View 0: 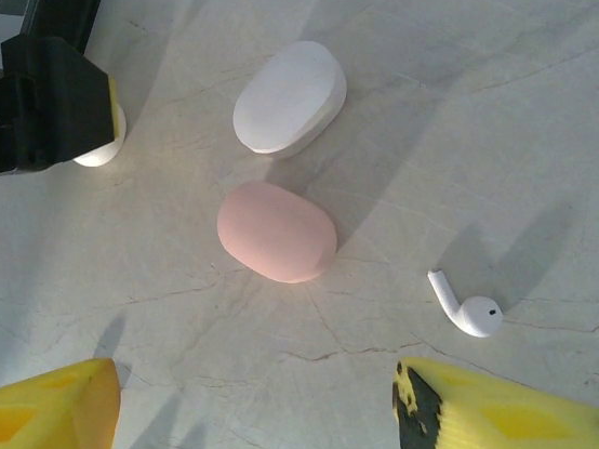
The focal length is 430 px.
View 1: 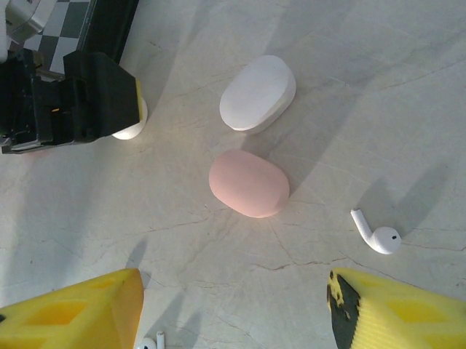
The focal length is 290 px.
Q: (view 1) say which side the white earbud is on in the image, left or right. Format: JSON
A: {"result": "right"}
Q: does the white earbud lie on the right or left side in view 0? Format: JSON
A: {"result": "right"}
